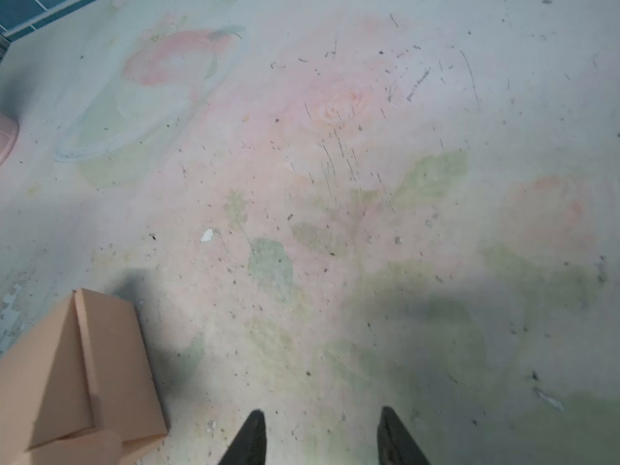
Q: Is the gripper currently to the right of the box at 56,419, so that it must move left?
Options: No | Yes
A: Yes
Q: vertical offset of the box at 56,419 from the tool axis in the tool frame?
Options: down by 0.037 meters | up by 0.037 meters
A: down by 0.037 meters
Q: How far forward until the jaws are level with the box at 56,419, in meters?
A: 0.026 meters
